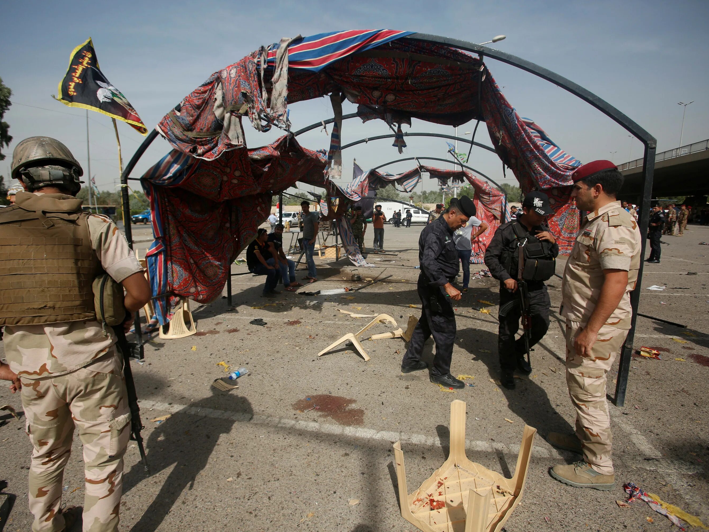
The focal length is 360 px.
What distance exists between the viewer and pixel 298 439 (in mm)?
2998

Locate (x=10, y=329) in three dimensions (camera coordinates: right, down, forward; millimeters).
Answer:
(-1682, 308, 1665)

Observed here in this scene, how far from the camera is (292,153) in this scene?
6.23 meters

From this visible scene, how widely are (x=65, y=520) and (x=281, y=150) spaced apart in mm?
5270

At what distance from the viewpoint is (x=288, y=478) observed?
2.56 m

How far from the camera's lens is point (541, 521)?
7.28ft

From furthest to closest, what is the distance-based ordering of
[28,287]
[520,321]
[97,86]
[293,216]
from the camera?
[293,216], [520,321], [97,86], [28,287]

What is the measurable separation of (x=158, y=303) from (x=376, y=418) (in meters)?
3.93

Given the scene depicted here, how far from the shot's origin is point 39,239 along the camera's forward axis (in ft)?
5.27

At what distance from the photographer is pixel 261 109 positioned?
3.94 metres

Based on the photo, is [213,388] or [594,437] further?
[213,388]

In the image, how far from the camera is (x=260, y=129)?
13.0ft

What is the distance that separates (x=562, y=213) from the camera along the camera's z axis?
6.51 metres

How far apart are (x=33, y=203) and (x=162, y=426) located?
2328mm

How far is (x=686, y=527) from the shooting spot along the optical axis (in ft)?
7.26

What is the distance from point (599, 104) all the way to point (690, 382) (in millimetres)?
3134

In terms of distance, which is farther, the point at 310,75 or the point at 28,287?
the point at 310,75

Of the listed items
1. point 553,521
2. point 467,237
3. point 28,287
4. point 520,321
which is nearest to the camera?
point 28,287

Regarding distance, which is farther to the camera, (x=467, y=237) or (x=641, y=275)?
(x=467, y=237)

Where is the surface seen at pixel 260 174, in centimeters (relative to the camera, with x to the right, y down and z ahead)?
(-162, -157, 603)

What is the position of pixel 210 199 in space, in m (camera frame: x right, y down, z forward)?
(-2.46, -1.13, 5.94)

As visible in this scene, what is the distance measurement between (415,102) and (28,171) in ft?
15.1

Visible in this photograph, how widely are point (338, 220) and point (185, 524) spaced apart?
10346mm
